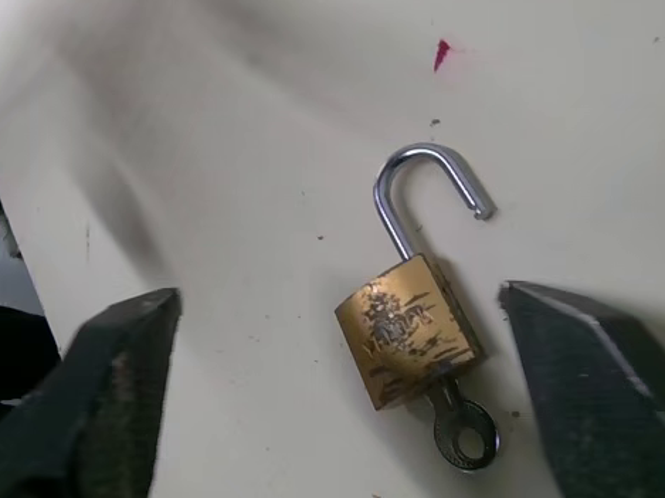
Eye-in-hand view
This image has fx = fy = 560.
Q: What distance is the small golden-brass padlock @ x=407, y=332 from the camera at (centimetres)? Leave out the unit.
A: 10.7
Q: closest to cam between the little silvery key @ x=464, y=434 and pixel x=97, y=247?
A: little silvery key @ x=464, y=434
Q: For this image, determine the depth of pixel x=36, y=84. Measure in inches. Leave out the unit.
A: 9.5
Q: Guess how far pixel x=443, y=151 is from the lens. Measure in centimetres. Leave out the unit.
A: 11.6
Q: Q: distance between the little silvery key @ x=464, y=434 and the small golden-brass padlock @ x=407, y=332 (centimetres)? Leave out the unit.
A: 2.2
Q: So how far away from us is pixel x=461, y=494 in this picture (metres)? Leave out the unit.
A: 0.106
